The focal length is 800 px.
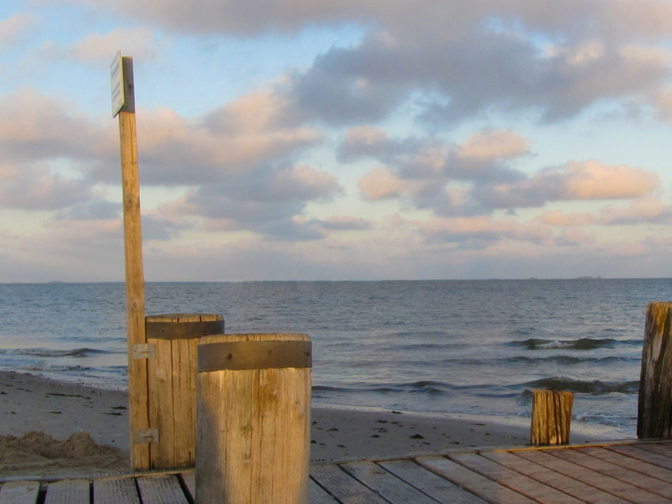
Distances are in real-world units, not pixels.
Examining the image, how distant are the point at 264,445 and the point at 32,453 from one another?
19.5 feet

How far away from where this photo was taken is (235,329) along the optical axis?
111 ft

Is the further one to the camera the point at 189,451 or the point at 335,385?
the point at 335,385

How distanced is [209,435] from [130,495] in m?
1.63

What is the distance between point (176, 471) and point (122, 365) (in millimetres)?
18746

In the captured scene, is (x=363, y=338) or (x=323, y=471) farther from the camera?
(x=363, y=338)

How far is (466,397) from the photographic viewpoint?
54.7 feet

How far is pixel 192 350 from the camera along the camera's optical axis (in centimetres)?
543

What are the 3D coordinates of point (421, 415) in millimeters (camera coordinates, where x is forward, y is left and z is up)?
(14112, -1536, -2897)

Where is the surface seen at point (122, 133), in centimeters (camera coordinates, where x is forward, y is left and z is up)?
(542, 136, 76)

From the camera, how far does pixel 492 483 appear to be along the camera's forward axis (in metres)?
4.79

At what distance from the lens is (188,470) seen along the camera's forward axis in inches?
209

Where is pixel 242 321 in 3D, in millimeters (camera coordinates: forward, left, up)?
(46782, 5191, -4007)

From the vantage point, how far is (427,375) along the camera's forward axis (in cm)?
2022

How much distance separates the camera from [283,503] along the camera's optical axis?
10.9 ft

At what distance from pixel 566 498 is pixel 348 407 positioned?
1083cm

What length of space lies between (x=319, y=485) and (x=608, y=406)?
37.9ft

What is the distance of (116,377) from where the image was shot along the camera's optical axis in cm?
2027

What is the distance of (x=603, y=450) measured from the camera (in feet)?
18.7

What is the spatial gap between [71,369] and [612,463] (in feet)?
61.8

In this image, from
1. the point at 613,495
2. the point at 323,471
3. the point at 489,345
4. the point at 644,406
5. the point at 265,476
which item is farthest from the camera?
the point at 489,345

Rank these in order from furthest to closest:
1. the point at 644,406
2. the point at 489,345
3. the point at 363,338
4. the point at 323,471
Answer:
the point at 363,338, the point at 489,345, the point at 644,406, the point at 323,471
